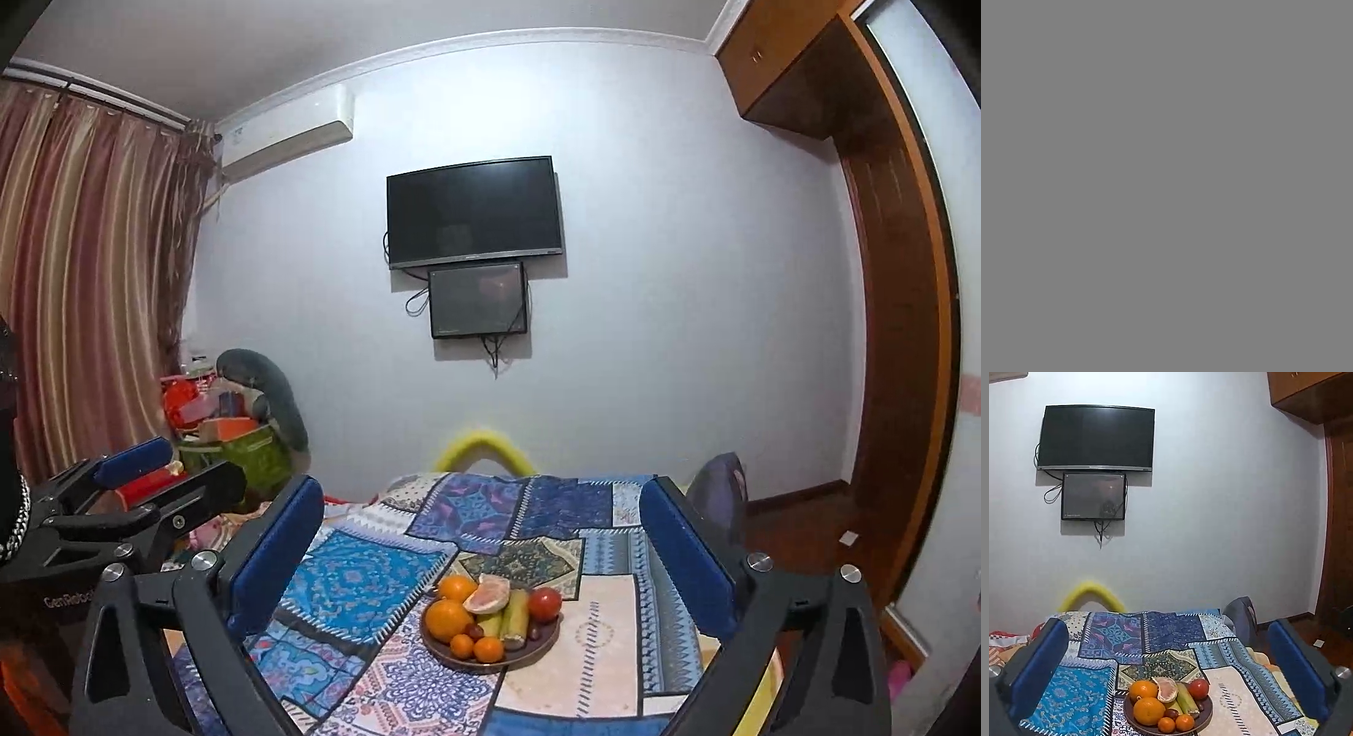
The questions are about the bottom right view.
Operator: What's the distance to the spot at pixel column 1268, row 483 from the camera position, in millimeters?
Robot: Maybe 1808 millimeters.
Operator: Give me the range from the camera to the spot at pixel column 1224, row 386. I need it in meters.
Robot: I'd estimate 1.572 meters.
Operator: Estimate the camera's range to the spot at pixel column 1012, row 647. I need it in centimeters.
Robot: Its depth is about 74.9 centimeters.
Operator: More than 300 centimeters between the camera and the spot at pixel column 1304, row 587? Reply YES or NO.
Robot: NO
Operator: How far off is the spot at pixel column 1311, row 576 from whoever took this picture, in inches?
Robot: About 84.0 inches from the camera.
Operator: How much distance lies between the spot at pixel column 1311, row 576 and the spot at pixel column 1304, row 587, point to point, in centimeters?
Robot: 13.0 centimeters
